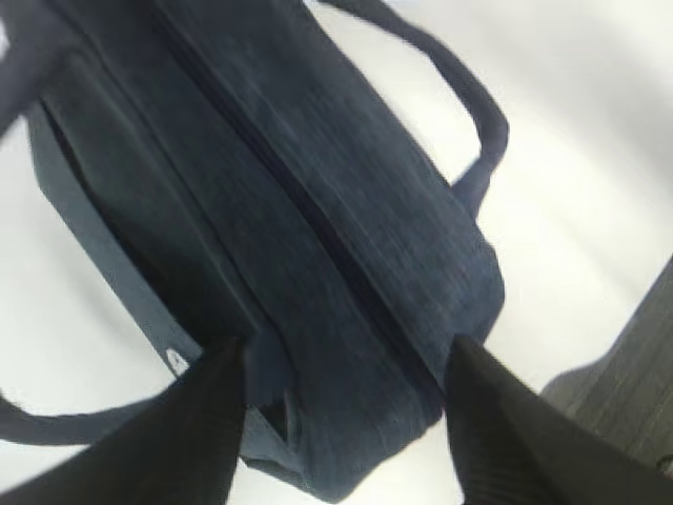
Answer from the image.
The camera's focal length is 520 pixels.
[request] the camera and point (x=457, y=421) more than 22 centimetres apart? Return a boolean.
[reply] false
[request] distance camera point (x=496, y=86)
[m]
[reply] roughly 0.424 metres
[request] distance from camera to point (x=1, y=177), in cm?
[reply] roughly 33.0 centimetres
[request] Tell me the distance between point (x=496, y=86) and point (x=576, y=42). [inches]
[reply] roughly 3.6 inches
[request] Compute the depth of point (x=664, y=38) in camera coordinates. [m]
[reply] roughly 0.473 metres
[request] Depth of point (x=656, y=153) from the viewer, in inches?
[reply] roughly 17.7 inches
